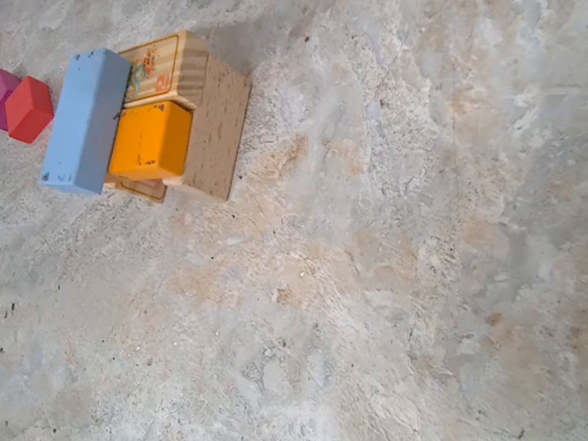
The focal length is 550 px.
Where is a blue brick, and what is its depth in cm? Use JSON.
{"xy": [88, 110], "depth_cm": 24.2}
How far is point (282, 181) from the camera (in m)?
0.252
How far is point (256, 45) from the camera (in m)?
0.281
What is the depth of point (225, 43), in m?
0.295
